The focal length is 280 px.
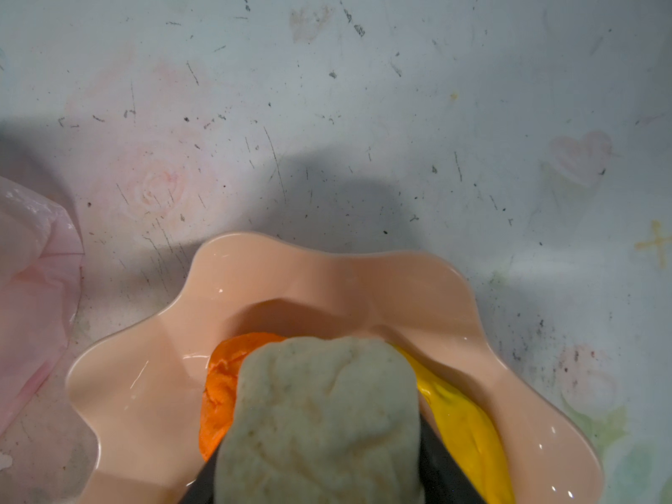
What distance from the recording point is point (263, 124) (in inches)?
7.90

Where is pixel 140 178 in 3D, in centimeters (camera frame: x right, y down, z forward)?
(-14.5, -5.0, 20.5)

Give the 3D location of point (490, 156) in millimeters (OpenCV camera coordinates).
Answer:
(100, -58, 191)

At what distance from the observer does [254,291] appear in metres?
0.15

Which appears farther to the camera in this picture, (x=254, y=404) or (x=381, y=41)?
(x=381, y=41)

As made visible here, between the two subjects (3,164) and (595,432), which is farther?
(3,164)

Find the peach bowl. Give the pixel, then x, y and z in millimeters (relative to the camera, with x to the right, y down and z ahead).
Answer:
(308,279), at (-15, 14, 149)

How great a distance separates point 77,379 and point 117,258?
97 mm

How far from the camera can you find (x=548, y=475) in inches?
4.89

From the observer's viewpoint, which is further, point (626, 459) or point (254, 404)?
point (626, 459)

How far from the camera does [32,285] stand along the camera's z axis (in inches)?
8.02

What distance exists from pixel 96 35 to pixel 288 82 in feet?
0.50

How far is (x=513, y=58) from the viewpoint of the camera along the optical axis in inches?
7.56

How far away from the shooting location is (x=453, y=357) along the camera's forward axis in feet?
0.47

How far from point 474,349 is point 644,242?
0.14 m

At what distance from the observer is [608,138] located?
18.7 cm

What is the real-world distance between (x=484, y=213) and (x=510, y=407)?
10.8 centimetres

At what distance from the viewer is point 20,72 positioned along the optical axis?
21.4cm
